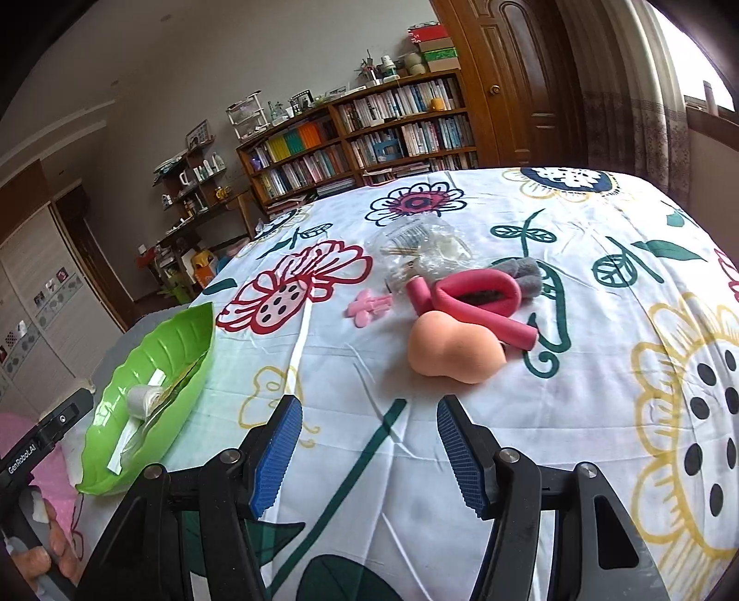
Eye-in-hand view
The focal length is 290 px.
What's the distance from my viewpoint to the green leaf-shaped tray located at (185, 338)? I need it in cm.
Estimated at 28.5 centimeters.
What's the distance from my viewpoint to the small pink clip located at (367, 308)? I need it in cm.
Estimated at 23.9 centimeters.
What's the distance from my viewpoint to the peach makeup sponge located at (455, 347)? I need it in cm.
Estimated at 14.9 centimeters.
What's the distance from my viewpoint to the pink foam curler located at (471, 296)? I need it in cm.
Estimated at 18.2 centimeters.
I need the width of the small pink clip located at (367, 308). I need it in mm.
Close to 33 millimeters.
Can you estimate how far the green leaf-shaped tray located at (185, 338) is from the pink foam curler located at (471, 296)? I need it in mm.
Looks like 308 millimeters.
